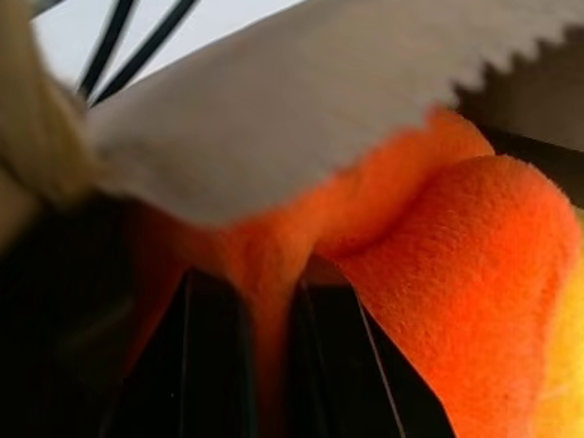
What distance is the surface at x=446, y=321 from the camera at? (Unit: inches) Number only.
3.7
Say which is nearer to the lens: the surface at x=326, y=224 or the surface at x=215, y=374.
surface at x=215, y=374
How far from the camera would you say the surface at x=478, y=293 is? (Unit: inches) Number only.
3.8
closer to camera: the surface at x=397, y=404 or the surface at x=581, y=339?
surface at x=397, y=404
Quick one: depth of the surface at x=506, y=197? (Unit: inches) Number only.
4.1
